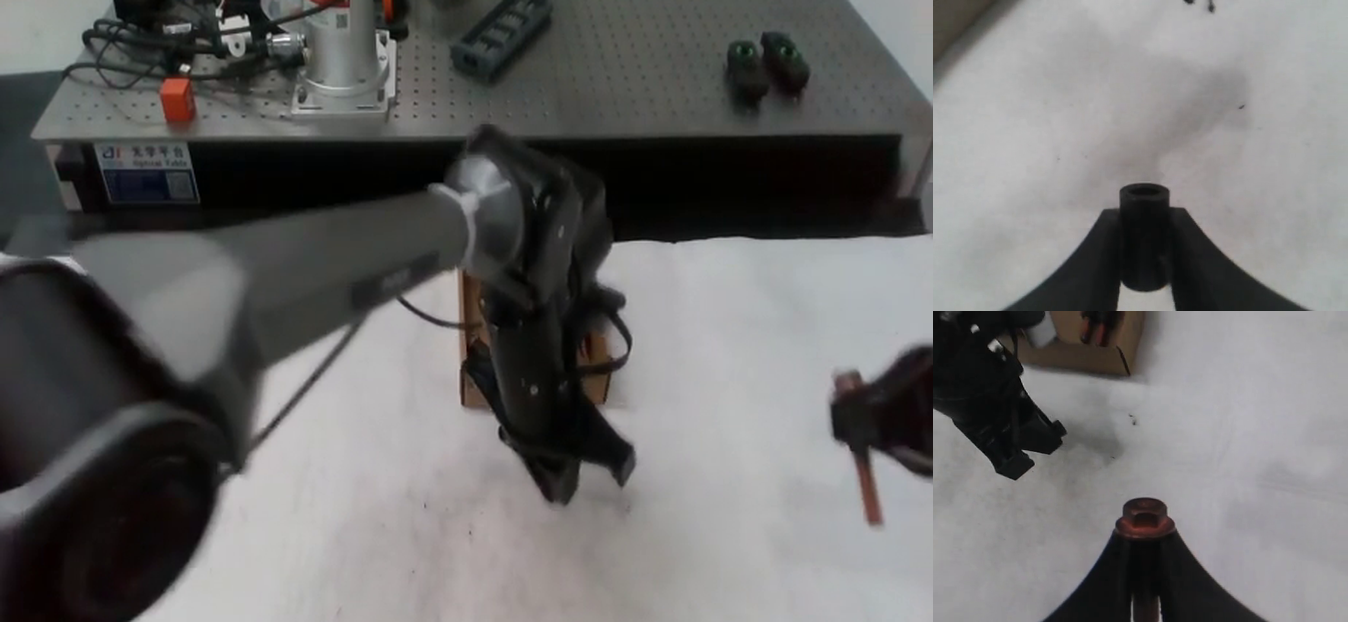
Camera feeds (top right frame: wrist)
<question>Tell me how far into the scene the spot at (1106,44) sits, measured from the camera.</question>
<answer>about 5.1 inches</answer>
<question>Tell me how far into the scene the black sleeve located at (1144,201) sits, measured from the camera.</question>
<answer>about 4.1 inches</answer>
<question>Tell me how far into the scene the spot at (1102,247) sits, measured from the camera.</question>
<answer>about 3.4 inches</answer>
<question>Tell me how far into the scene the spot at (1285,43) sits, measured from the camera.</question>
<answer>about 5.7 inches</answer>
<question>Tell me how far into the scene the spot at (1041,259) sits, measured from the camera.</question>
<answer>about 5.7 inches</answer>
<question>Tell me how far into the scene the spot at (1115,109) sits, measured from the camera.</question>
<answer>about 5.4 inches</answer>
